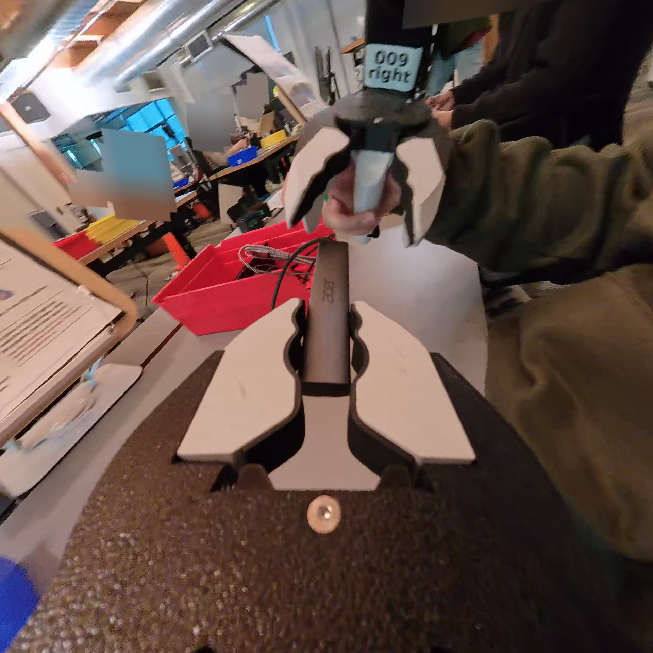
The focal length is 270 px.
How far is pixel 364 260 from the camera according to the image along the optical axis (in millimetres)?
540

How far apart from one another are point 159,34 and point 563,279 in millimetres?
7583

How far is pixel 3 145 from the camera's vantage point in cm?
486.2

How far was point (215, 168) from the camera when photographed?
3532 mm

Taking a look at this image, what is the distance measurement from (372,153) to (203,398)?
22.7cm

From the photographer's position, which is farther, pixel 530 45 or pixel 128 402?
pixel 530 45

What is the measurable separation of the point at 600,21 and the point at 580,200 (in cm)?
73.0

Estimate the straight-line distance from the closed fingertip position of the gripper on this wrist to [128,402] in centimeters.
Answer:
48.4

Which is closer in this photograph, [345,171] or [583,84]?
[345,171]

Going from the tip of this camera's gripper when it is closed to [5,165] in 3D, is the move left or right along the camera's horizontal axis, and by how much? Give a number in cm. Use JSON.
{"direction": "left", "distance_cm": 571.5}

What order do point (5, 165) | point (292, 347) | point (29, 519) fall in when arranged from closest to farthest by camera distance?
point (292, 347)
point (29, 519)
point (5, 165)

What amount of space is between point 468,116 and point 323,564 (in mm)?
1085

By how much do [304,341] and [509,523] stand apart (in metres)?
0.09

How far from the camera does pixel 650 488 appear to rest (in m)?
0.14

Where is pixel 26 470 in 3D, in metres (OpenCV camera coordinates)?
(-0.453, 0.217, 0.414)

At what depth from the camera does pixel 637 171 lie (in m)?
0.26

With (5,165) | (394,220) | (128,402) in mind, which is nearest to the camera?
(128,402)

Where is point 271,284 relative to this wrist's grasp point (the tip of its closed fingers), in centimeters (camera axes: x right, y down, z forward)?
(-8.1, -5.1, 26.3)

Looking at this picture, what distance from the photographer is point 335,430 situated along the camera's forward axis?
0.946ft

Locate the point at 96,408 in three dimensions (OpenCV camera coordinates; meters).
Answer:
(-0.396, 0.141, 0.472)

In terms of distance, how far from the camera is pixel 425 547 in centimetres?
4.5

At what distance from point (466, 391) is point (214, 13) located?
7659 millimetres

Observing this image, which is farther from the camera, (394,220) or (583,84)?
(583,84)

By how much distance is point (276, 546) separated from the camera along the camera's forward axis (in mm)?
45

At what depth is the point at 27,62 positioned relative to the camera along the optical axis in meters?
3.55

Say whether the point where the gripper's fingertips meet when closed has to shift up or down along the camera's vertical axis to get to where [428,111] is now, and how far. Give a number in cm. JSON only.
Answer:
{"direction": "up", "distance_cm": 15.0}

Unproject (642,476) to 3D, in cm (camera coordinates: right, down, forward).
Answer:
(16.9, 8.1, 14.7)
